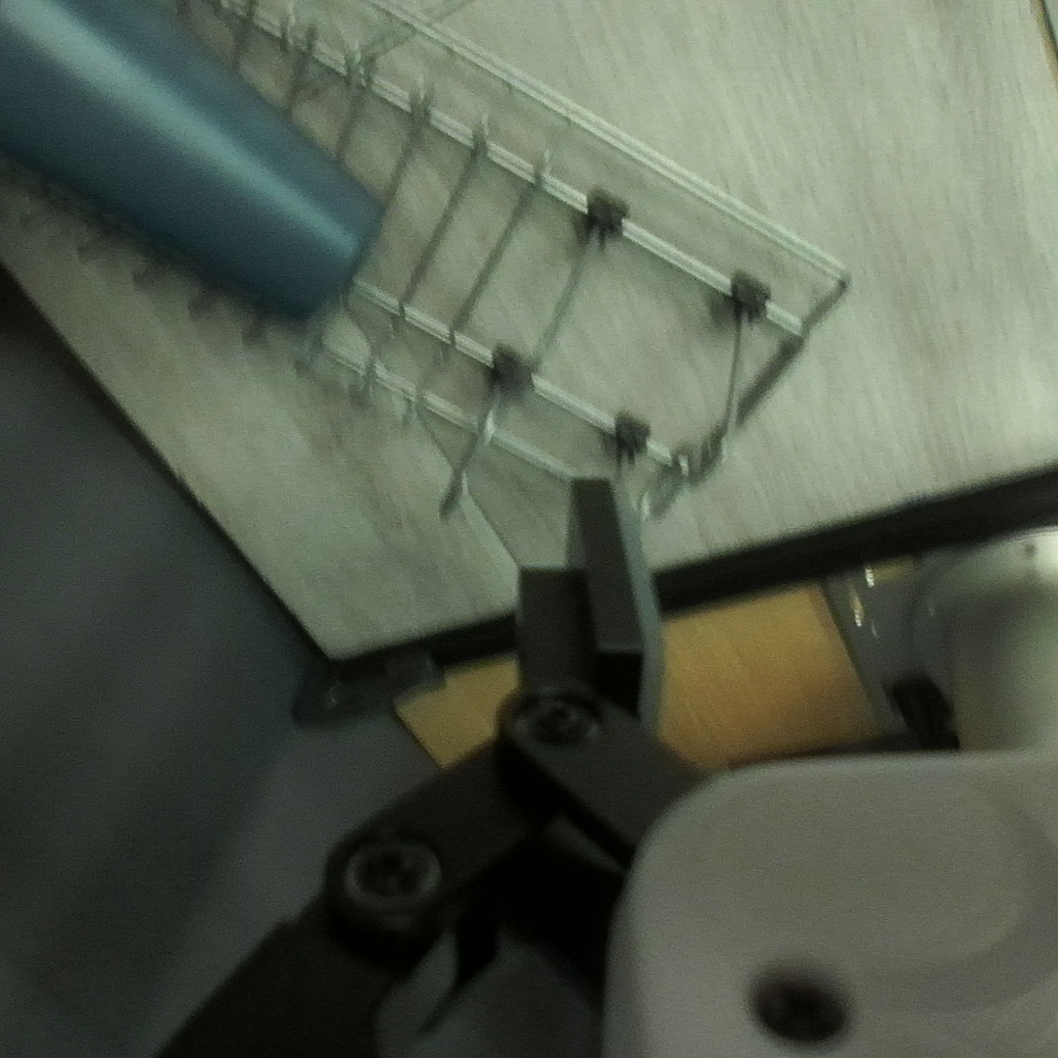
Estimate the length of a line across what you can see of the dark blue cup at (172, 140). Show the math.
Physical size ~ 7.0 cm
Edge pixels: (121, 224), (221, 62)
Apparent size = sqrt((221 - 121)**2 + (224 - 62)**2) = 190 px
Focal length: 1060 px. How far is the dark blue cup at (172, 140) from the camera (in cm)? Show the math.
Depth = focal length * physical size / apparent size = 1060 * 7.0 / 190 = 39.1 cm
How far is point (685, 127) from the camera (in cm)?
42.1
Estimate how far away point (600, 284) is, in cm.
47.1
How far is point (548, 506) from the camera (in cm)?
55.7
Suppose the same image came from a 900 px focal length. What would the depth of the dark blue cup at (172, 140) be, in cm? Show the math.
Depth = focal length * physical size / apparent size = 900 * 7.0 / 190 = 33.2 cm
